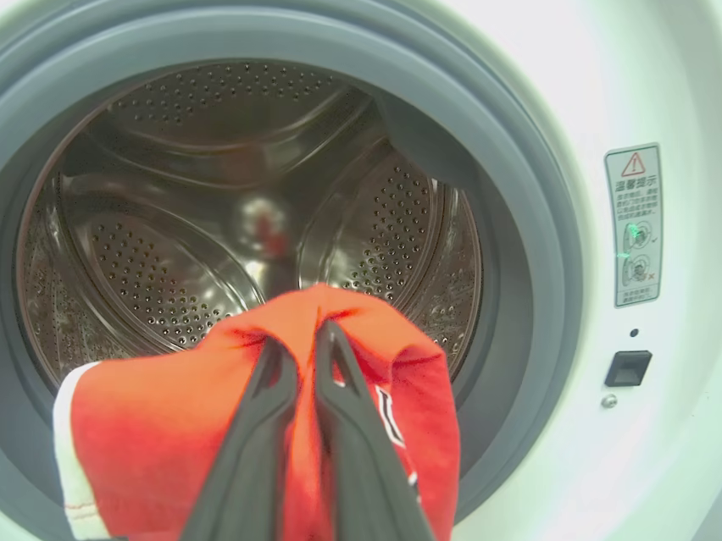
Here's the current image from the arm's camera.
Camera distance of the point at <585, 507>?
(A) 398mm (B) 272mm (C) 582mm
(B)
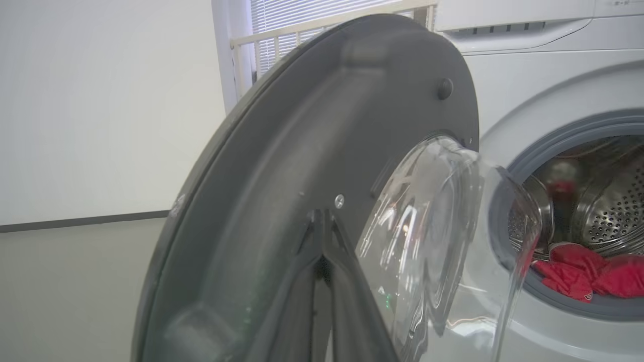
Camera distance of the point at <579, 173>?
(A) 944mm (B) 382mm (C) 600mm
(C)
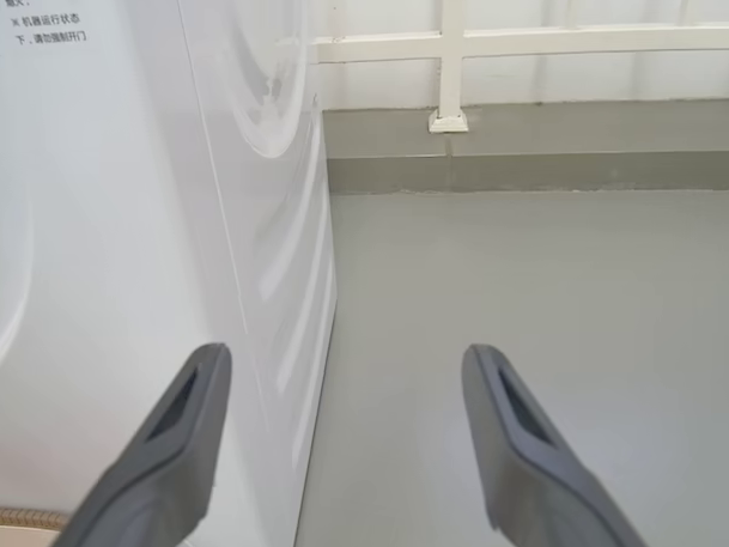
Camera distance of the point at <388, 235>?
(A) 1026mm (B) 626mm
(A)
